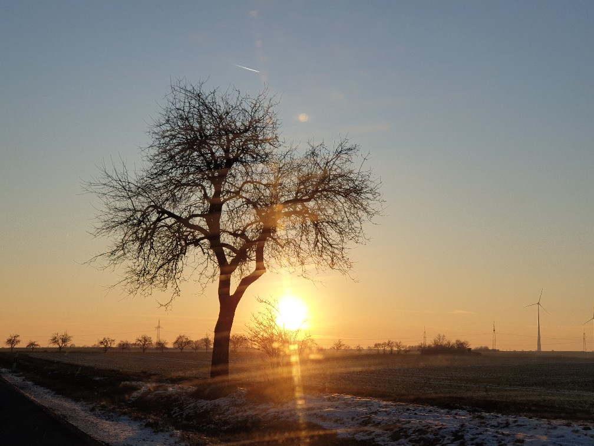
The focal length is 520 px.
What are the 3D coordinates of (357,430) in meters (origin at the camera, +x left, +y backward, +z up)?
(-1.45, -12.55, -4.98)

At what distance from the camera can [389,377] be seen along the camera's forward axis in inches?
1781

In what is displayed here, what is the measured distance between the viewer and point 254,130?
22953mm

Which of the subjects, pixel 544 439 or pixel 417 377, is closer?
pixel 544 439

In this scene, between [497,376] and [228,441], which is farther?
[497,376]

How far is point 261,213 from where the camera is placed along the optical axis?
73.9ft

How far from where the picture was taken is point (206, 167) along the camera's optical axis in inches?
901

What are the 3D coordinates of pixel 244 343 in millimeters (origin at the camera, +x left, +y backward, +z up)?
(2162, -21703, -4971)

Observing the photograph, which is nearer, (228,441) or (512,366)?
(228,441)

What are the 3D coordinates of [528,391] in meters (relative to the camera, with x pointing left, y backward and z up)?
(-14.24, -32.16, -10.33)

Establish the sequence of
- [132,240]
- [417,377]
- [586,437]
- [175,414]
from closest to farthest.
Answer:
[586,437], [175,414], [132,240], [417,377]

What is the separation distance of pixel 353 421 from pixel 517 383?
3246cm

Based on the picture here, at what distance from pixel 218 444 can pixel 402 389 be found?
65.9 feet

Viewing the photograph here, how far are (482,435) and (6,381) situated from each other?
31.2 metres

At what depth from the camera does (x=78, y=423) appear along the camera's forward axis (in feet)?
51.5

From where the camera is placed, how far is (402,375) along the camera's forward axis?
50.4 meters

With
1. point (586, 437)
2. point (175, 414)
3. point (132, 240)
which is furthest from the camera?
point (132, 240)

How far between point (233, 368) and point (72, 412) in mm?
36385

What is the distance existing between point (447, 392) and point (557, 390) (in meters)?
10.2

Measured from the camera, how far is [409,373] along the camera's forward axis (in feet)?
181

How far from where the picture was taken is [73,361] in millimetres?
67688

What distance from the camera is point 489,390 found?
32594mm

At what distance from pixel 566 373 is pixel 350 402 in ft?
162
